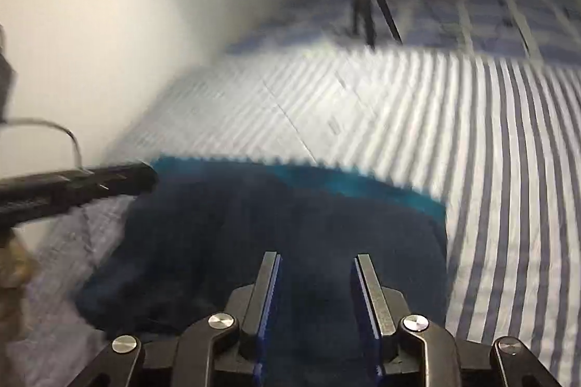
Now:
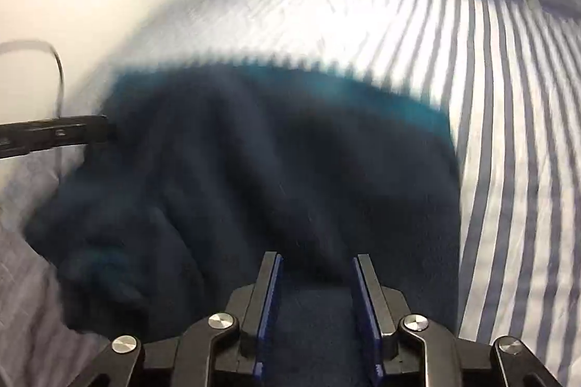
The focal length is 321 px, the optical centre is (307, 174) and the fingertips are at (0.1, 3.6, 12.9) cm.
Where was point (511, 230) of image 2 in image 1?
[500, 304]
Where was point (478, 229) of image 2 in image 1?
[471, 305]
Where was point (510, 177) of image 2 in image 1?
[503, 254]
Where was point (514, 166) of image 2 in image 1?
[507, 243]
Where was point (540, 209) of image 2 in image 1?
[529, 283]
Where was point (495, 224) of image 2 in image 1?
[486, 300]
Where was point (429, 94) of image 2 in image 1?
[433, 178]
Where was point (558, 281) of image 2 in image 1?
[541, 347]
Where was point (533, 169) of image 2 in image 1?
[525, 244]
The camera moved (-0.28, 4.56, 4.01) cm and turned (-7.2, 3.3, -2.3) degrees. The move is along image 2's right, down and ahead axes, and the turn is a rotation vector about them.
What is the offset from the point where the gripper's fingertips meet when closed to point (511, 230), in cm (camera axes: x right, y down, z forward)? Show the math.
Same point in image 1: (500, 304)
Lens distortion: too large to triangulate
Depth ≈ 19.3 cm
Right of the camera ≈ 14.6 cm
Down from the camera ≈ 4.0 cm
Offset = (right, down, depth) - fingertips = (14.6, 4.0, 19.3) - (0.1, 3.6, 12.9) = (14.5, 0.4, 6.4) cm
Between the fingers? no
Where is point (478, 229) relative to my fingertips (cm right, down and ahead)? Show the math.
Same point in image 1: (471, 305)
Lens distortion: too large to triangulate
Depth ≈ 20.0 cm
Right of the camera ≈ 12.1 cm
Down from the camera ≈ 3.8 cm
Offset = (right, down, depth) - fingertips = (12.1, 3.8, 20.0) - (0.1, 3.6, 12.9) = (12.0, 0.2, 7.1) cm
Between the fingers? no
